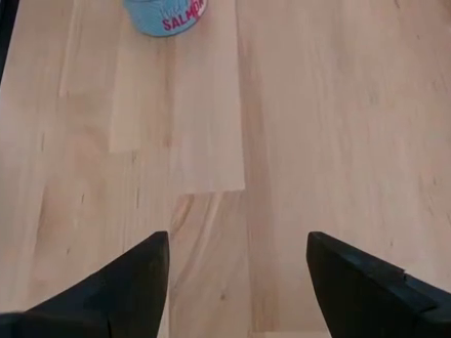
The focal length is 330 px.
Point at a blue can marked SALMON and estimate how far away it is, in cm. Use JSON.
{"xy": [163, 16], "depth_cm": 23.4}
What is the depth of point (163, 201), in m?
0.21
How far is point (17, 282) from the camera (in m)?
0.21
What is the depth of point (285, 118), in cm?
20.8
